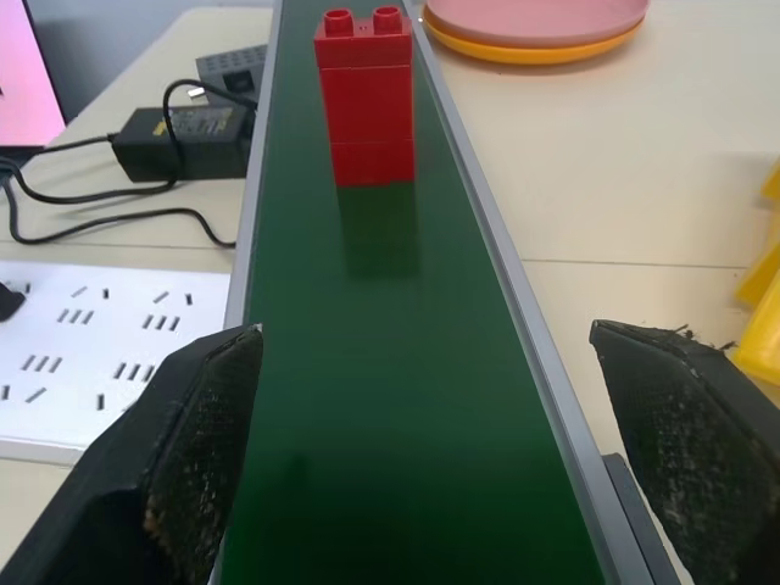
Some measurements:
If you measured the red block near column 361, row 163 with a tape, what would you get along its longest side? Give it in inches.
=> 1.3 in.
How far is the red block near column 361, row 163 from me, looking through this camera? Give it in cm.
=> 19.8 cm.
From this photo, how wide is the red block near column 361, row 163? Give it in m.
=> 0.017 m.
